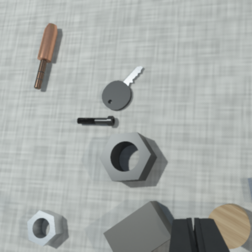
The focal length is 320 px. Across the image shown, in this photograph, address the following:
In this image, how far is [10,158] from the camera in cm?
32.6

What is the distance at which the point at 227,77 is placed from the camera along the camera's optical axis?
269 millimetres

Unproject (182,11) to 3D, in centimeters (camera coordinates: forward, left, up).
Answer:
(29.7, -5.2, 10.6)

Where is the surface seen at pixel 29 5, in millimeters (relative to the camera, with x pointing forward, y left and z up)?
(361, 103, 129)

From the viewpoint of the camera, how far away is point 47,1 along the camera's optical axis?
35.4 cm

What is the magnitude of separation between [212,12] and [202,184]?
154mm

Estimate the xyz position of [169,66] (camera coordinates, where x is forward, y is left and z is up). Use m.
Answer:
(0.289, -0.040, 0.054)

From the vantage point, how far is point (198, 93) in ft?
0.901

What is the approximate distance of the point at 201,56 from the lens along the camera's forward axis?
0.922 ft

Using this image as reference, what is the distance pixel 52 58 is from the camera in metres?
0.335

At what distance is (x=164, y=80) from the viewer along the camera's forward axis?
0.945ft

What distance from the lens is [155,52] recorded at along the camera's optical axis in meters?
0.297

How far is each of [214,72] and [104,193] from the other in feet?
0.467

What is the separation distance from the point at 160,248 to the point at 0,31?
0.280 m

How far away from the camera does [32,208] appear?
0.306 meters
